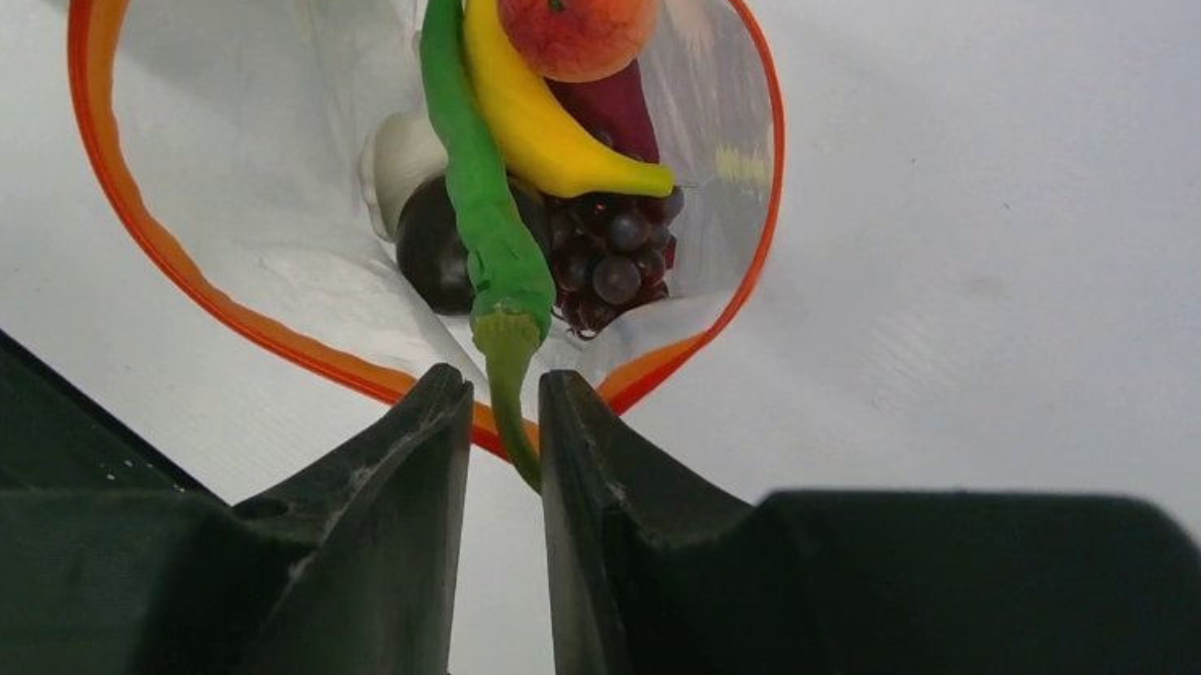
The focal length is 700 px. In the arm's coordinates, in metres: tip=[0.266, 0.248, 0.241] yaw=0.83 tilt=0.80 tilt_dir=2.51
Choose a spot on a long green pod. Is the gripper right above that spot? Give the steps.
Long green pod: at (507, 266)
Where the gripper would land: (507, 361)
Gap right in the image ≈ -0.003 m
Gap up in the image ≈ 0.021 m
Image right, in the arm's axes = (cos(yaw), sin(yaw)) = (cos(0.83), sin(0.83)) = (0.675, 0.738)
Image up, in the arm's axes = (-sin(yaw), cos(yaw)) = (-0.738, 0.675)
Move = gap right × image right + gap up × image up = -0.003 × (0.675, 0.738) + 0.021 × (-0.738, 0.675) = (-0.018, 0.012) m
Goal = tip + move = (0.266, 0.248) + (-0.018, 0.012) = (0.248, 0.260) m
Length of the move = √((-0.018)² + 0.012²) = 0.022 m
Lined up (within 0.02 m)? 0.022 ≥ 0.02, so no
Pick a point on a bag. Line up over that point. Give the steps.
Bag: at (250, 2)
Where the gripper would land: (507, 361)
Gap right in the image ≈ -0.166 m
Gap up in the image ≈ 0.152 m
Image right, in the arm's axes = (cos(yaw), sin(yaw)) = (cos(0.83), sin(0.83)) = (0.675, 0.738)
Image up, in the arm's axes = (-sin(yaw), cos(yaw)) = (-0.738, 0.675)
Move = gap right × image right + gap up × image up = -0.166 × (0.675, 0.738) + 0.152 × (-0.738, 0.675) = (-0.224, -0.020) m
Goal = tip + move = (0.266, 0.248) + (-0.224, -0.020) = (0.042, 0.228) m
Length of the move = √((-0.224)² + (-0.020)²) = 0.225 m
Lined up already (within 0.02 m)? 0.225 ≥ 0.02, so no
